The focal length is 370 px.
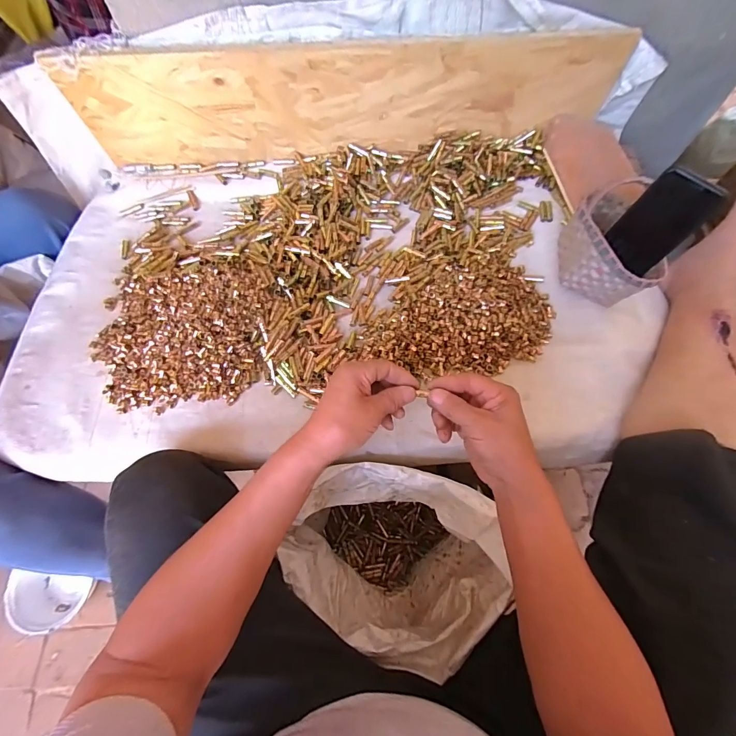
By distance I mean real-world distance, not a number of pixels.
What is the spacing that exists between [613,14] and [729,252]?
38.8 cm

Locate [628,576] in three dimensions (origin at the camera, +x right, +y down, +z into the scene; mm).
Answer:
(258, 207, 367)

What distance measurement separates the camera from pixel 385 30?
1.855ft

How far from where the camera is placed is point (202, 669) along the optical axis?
303 millimetres

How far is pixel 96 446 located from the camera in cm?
50.4

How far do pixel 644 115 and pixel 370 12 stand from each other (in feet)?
1.76

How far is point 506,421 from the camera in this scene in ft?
1.22

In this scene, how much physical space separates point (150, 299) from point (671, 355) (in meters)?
0.77

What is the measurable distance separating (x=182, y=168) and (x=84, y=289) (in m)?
0.30

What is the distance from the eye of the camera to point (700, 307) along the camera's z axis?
519mm

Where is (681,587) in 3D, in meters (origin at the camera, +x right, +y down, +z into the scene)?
(0.295, 0.206, 0.348)

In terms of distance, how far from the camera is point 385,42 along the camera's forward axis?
0.56 m

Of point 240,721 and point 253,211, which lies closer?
point 240,721

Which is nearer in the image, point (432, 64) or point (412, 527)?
point (432, 64)

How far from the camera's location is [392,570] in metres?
0.73

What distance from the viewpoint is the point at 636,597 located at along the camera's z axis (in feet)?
1.18

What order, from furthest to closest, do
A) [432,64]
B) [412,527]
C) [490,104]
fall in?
1. [412,527]
2. [490,104]
3. [432,64]

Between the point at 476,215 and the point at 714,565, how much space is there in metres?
0.57

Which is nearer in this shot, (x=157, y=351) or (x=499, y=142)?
(x=157, y=351)

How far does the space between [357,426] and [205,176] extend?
639 millimetres

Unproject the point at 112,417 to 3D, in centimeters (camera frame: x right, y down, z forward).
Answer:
(-35.8, 6.9, 51.9)

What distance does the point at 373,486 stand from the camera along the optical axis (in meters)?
0.50

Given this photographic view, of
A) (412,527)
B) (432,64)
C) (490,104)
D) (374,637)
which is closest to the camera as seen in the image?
(374,637)
